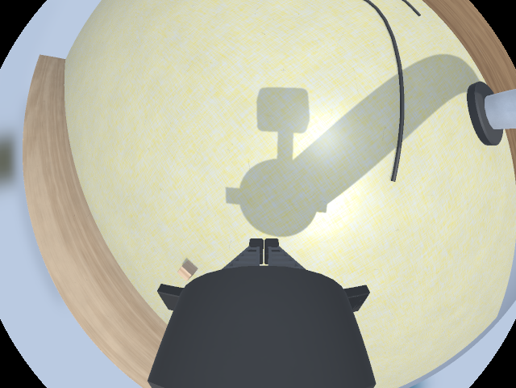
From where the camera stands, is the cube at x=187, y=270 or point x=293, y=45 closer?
That's point x=293, y=45.
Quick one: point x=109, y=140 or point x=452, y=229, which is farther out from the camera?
Point x=109, y=140 is further away.
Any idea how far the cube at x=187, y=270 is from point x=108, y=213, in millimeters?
Approximately 231 millimeters.
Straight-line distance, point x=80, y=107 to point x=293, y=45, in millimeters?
My estimate is 533 millimeters.
